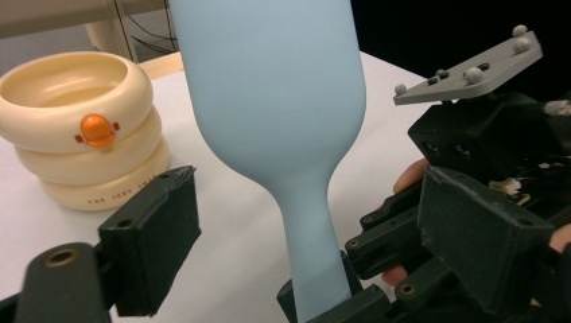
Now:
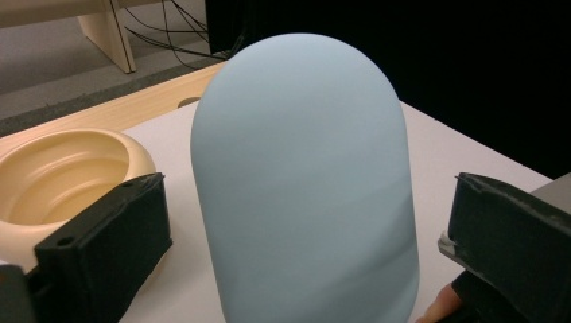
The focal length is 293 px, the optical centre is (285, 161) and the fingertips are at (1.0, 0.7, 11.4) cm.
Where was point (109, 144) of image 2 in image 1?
[113, 72]
